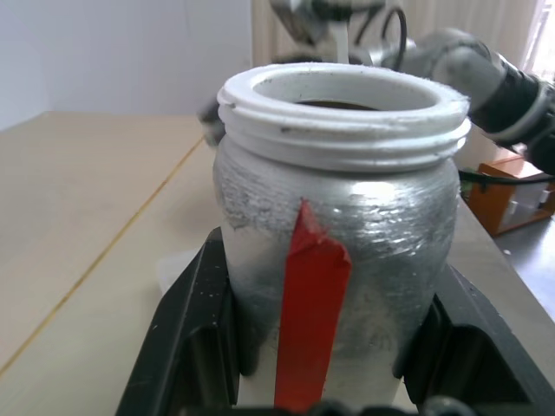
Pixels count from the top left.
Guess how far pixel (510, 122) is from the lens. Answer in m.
0.301 metres
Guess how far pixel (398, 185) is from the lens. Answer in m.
0.055 metres
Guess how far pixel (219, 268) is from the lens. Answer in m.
0.070 metres
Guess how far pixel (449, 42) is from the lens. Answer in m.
0.278 metres
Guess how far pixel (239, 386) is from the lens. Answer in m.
0.075 metres
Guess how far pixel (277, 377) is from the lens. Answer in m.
0.063 metres
